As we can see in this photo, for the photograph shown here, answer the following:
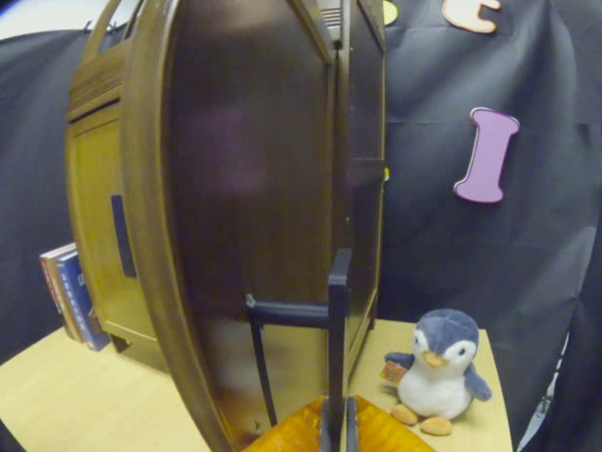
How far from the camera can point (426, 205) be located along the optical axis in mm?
825

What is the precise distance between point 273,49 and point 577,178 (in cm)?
90.8

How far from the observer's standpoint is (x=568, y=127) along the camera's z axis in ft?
1.99

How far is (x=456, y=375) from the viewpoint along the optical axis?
1.233 feet

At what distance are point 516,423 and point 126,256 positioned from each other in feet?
4.56

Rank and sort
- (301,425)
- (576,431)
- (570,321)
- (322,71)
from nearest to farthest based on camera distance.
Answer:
(301,425)
(322,71)
(576,431)
(570,321)

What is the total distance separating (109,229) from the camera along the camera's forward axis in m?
0.50

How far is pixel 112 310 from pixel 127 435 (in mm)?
302

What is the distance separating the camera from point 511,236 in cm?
74.1

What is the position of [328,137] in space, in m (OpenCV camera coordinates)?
(0.025, -0.103, 0.304)

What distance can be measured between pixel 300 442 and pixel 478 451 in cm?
46.7

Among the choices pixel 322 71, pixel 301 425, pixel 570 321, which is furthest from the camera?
pixel 570 321

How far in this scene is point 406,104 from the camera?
778 mm

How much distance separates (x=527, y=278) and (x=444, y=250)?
284 millimetres

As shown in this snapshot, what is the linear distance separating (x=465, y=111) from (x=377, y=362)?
771 millimetres

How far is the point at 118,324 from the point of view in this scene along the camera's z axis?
58.2 centimetres

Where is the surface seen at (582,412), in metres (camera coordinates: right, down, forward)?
(0.709, 0.496, 0.394)

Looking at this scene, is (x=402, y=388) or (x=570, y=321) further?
(x=570, y=321)

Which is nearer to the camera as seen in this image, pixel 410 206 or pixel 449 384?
pixel 449 384

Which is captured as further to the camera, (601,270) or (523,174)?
(523,174)

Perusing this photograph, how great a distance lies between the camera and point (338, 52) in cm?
29.9

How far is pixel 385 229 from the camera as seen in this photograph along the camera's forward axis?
0.89 meters

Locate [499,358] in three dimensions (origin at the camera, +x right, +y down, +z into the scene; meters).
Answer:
(0.655, 0.475, 0.789)
